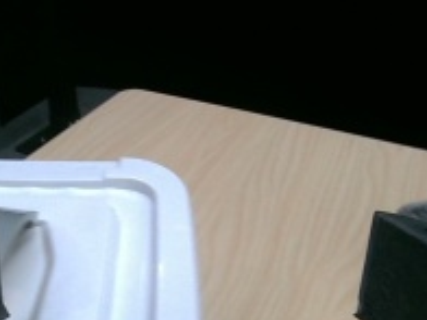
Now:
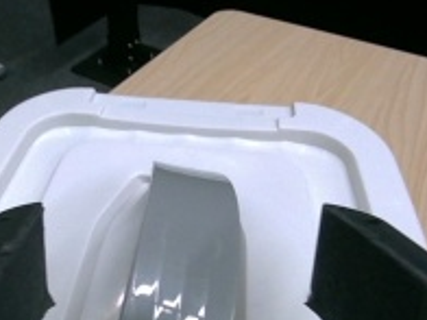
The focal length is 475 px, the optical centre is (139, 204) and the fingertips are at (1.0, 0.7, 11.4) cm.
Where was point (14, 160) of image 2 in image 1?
out of view
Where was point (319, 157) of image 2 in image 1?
[135, 200]
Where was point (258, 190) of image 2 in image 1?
[77, 229]
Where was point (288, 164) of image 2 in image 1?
[109, 206]
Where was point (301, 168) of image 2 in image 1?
[118, 208]
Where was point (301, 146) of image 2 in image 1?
[123, 192]
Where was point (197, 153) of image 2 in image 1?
[38, 201]
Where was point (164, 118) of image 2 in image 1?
[16, 175]
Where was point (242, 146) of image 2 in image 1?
[75, 194]
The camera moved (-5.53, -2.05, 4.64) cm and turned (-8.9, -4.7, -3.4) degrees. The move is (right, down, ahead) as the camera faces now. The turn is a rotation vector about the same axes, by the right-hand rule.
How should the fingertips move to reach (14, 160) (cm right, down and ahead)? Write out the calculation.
Match in image 1: out of view, so can't triangulate
Depth ≈ 19.6 cm
Right of the camera = (x - centre x) * depth / focal length = (14 - 139) * 19.6 / 475 = -5.2 cm
Down from the camera = (y - centre y) * depth / focal length = (160 - 204) * 19.6 / 475 = -1.8 cm
From the fingertips = (right, down, depth) - fingertips = (-5.2, -1.8, 19.6) - (1.0, 0.7, 11.4) = (-6.2, -2.5, 8.2) cm
Would closing now pinch that exact spot? no
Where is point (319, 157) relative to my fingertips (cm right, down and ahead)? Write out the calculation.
Match in image 1: (135, 200)
Lens distortion: small
Without the rotation = (135, 200) rotated by (8.9, 4.7, 3.4) degrees = (177, 126)
Parallax in x = 177 - 319 = -142 px
Pixels from centre = 177 - 139 = 38 px
Depth = (focal length * move right - pixels from centre * move ahead) / parallax = (475 * (-5.53) - 38 * 4.64) / (-142) = (-2626.75 - 176.32) / (-142) = -2803.07 / (-142) = 19.7 cm
Right of the camera = (x - centre x) * depth / focal length = (319 - 139) * 19.7 / 475 = 7.5 cm
Down from the camera = (y - centre y) * depth / focal length = (157 - 204) * 19.7 / 475 = -1.9 cm
From the fingertips = (right, down, depth) - fingertips = (7.5, -1.9, 19.7) - (1.0, 0.7, 11.4) = (6.5, -2.6, 8.3) cm
Would closing now pinch that exact spot? no
